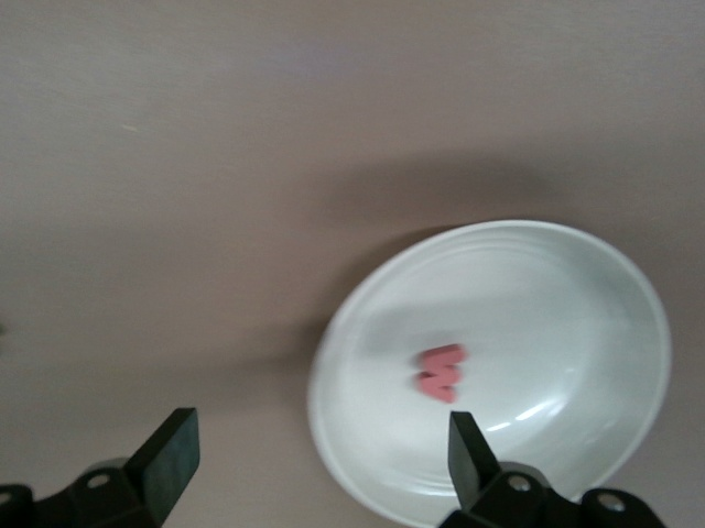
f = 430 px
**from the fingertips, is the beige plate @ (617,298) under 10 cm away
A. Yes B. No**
B. No

